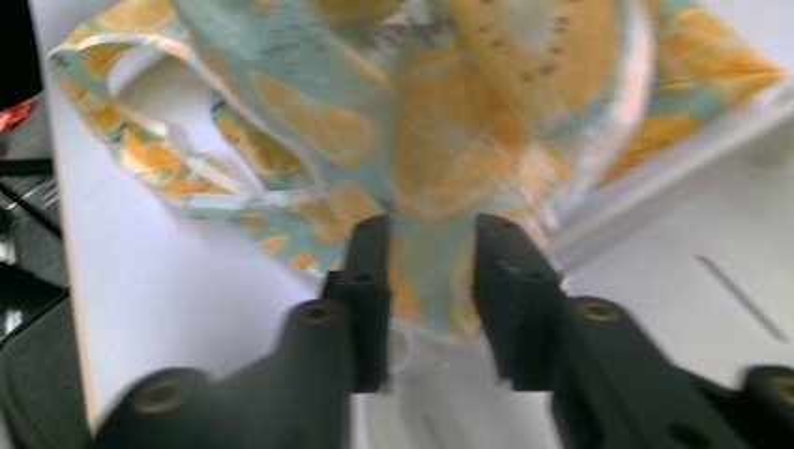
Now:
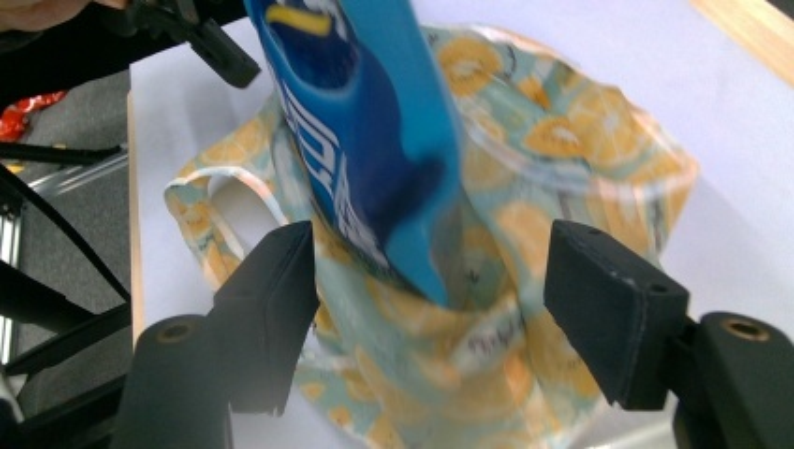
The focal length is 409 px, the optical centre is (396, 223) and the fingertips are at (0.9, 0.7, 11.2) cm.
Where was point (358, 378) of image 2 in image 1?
[328, 219]
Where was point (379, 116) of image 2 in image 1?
out of view
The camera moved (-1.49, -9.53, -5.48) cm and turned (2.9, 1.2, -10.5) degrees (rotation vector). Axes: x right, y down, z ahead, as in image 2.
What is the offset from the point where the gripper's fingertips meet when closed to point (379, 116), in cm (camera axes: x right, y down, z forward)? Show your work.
In image 1: out of view, so can't triangulate
Depth by eye ≈ 12.3 cm
Right of the camera = (x − centre x) × depth / focal length = (379 − 396) × 12.3 / 409 = -0.5 cm
Down from the camera = (y − centre y) × depth / focal length = (116 − 223) × 12.3 / 409 = -3.2 cm
Offset = (right, down, depth) − fingertips = (-0.5, -3.2, 12.3) − (0.9, 0.7, 11.2) = (-1.4, -3.9, 1.1) cm
Would the fingertips close on that exact spot? no
